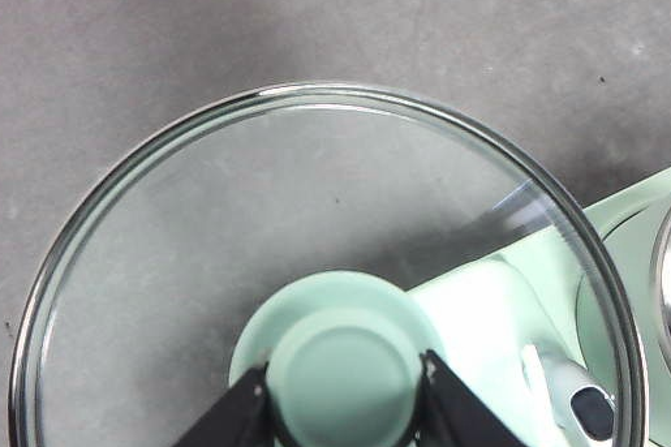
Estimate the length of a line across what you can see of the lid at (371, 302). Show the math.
Real span ≈ 15.1 cm
Edge pixels: (25, 315), (623, 294)
Span in the image = √((623 - 25)² + (315 - 294)²) = 598 px
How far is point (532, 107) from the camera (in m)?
0.442
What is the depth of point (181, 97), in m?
0.434
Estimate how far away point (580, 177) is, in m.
0.430
